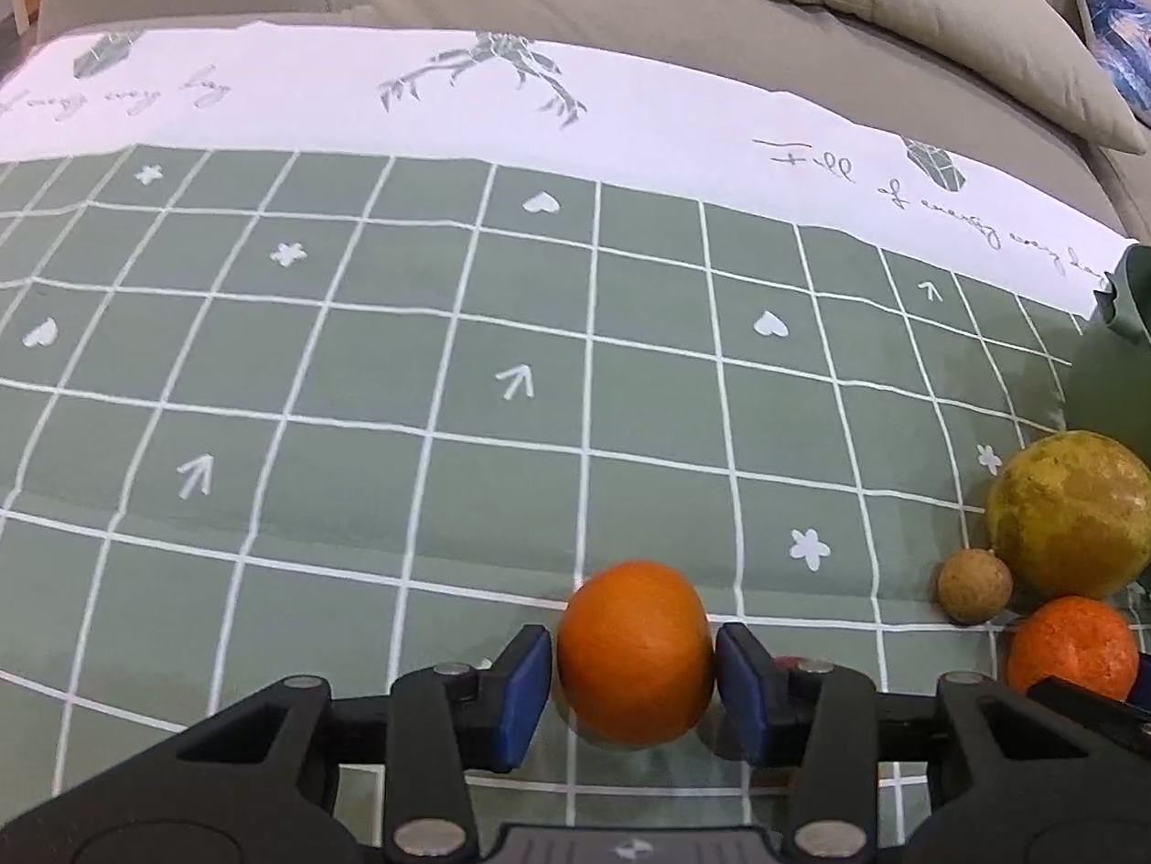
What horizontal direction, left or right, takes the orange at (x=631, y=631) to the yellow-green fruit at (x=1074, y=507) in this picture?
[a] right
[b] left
[a]
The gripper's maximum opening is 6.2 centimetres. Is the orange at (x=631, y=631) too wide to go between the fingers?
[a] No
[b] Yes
[a]
